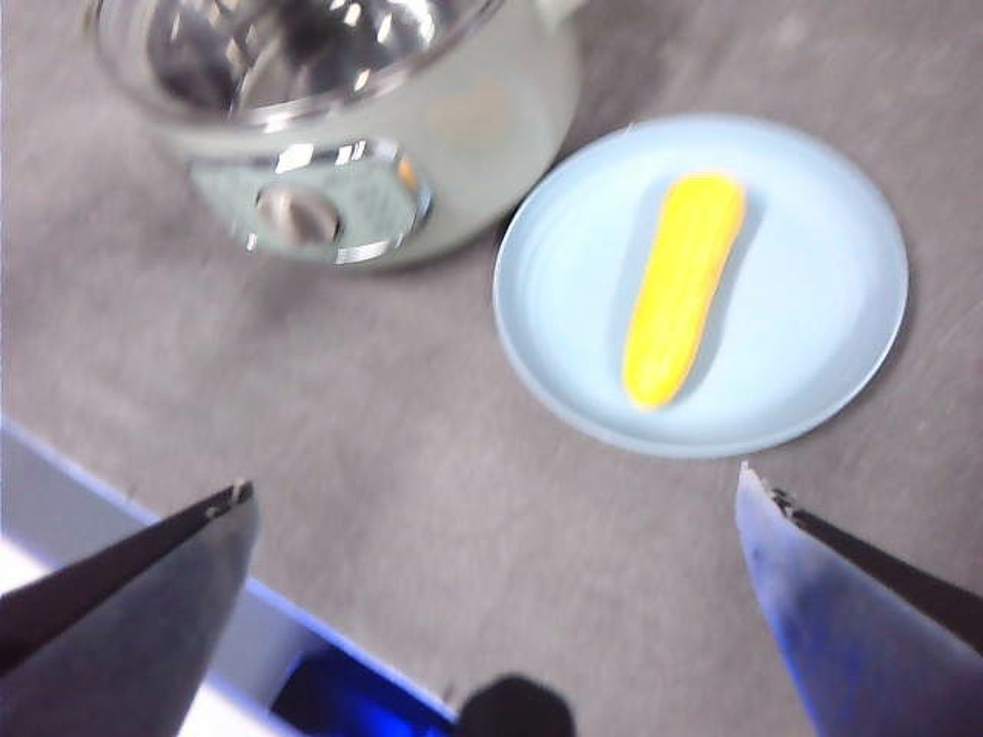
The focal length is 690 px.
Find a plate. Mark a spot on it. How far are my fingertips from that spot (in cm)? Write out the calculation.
Where the fingertips would meet: pixel (503, 499), depth ≈ 13.4 cm
Plate: pixel (814, 323), depth ≈ 35.1 cm
Forward = object depth − fingertip depth = 35.1 − 13.4 = 21.7 cm
Right of the fingertips ≈ 15.7 cm
Down from the fingertips ≈ -4.8 cm
Straight-line distance = √(forward² + right² + down²) = √(21.7² + 15.7² + (-4.8)²) = 27.2 cm
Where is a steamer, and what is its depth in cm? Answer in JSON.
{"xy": [355, 138], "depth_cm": 31.7}
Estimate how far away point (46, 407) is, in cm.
44.3
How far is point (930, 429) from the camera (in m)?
0.322
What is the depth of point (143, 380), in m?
0.436
